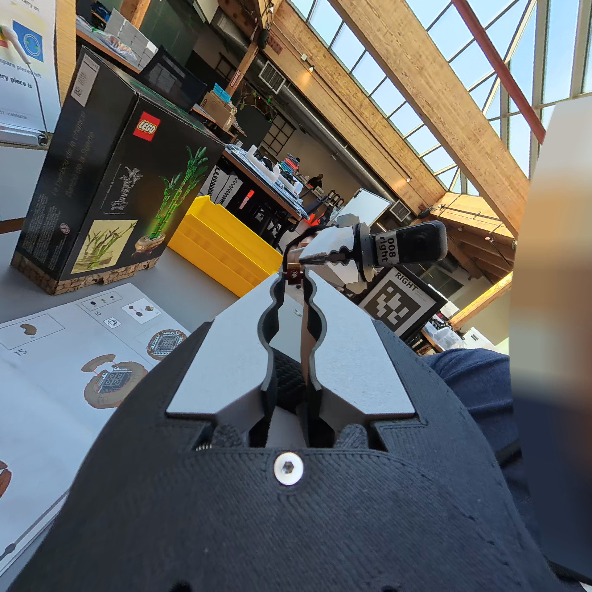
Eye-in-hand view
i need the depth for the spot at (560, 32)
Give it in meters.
4.043 meters.
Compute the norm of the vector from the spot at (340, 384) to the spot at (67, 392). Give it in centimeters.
31.2 centimeters.
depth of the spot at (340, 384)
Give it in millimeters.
71 millimeters.
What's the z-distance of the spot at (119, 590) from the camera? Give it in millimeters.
37 millimeters.
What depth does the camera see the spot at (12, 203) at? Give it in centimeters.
37.0 centimeters.
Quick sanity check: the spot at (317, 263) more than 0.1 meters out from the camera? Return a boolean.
True
